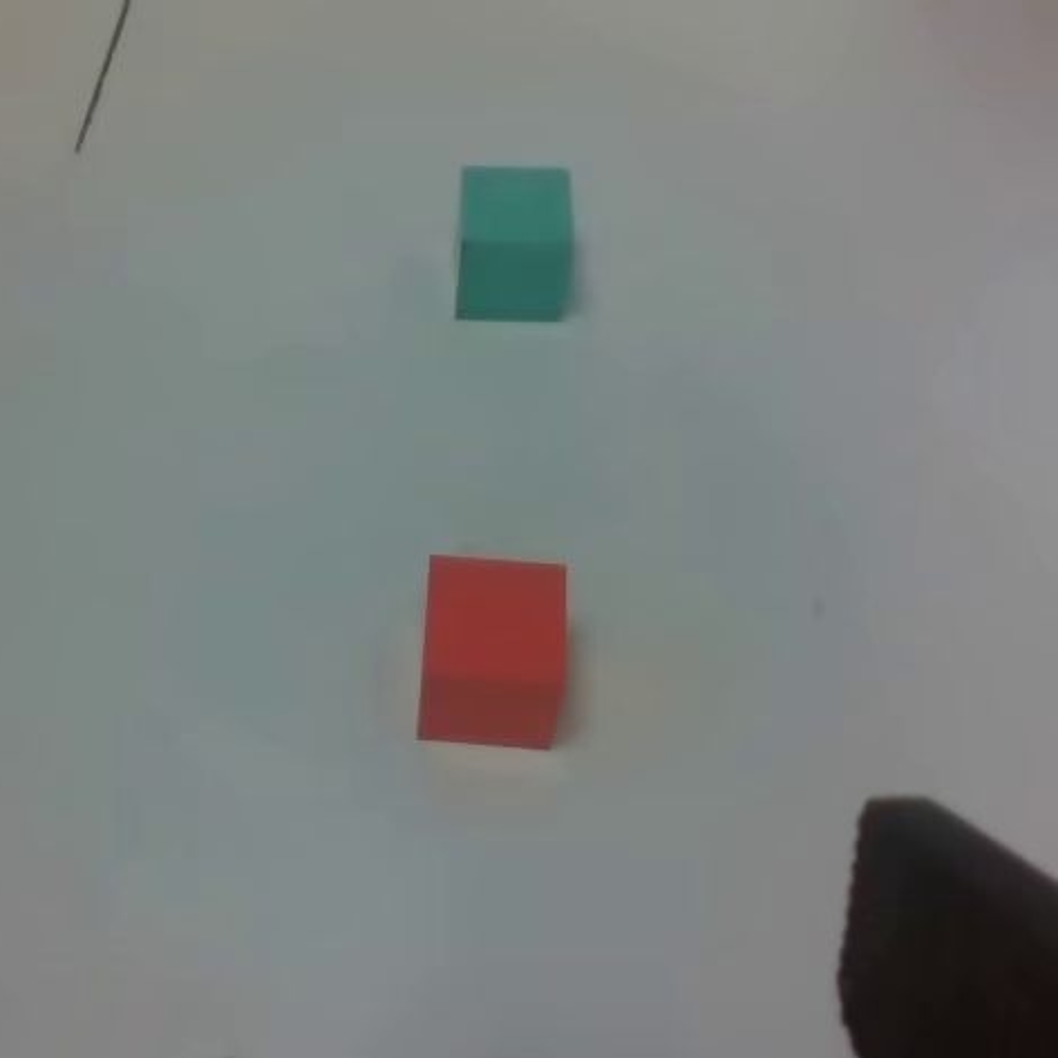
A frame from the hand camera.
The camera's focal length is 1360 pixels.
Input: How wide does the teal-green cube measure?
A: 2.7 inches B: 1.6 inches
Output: B: 1.6 inches
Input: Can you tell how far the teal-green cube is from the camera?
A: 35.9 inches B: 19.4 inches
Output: B: 19.4 inches
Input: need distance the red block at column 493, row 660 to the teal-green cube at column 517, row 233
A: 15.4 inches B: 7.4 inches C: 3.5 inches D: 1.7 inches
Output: B: 7.4 inches
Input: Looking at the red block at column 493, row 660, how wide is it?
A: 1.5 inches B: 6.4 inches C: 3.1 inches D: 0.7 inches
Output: A: 1.5 inches
